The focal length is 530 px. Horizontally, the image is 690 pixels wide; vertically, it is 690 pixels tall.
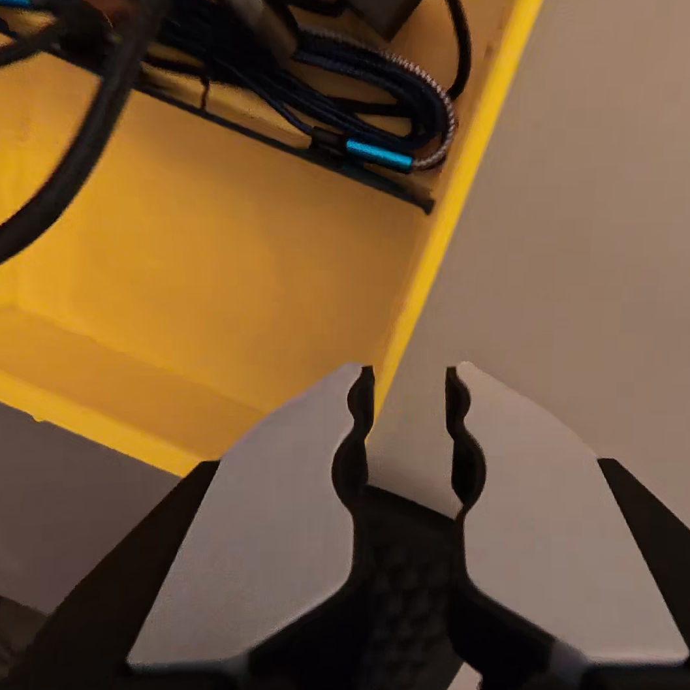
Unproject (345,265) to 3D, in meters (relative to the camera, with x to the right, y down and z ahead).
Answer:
(0.003, -0.034, 0.244)

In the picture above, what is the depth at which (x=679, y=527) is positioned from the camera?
0.073 metres

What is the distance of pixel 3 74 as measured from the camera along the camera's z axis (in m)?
0.251

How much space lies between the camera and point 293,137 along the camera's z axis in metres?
0.232

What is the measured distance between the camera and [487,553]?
0.072 metres

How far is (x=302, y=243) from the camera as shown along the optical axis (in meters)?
0.248

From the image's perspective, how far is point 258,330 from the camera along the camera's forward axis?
26.7cm

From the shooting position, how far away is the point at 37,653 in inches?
2.60

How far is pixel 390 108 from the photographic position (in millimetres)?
216

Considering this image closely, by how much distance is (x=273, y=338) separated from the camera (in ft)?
0.872
